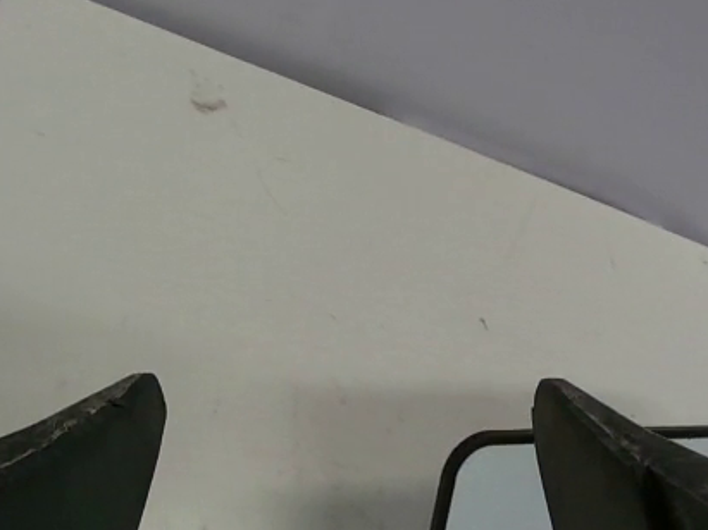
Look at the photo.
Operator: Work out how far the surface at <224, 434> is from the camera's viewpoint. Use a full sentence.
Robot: The surface at <224, 434> is at a depth of 39.9 centimetres.
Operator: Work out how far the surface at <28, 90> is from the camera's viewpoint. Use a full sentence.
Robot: The surface at <28, 90> is at a depth of 45.8 centimetres.
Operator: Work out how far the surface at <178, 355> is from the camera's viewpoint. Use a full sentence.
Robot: The surface at <178, 355> is at a depth of 41.2 centimetres.
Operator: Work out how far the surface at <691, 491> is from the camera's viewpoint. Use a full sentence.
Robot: The surface at <691, 491> is at a depth of 7.9 centimetres.
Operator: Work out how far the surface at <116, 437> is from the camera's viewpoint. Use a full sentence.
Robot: The surface at <116, 437> is at a depth of 12.4 centimetres.
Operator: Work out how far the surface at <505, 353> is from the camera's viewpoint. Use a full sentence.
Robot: The surface at <505, 353> is at a depth of 51.6 centimetres.
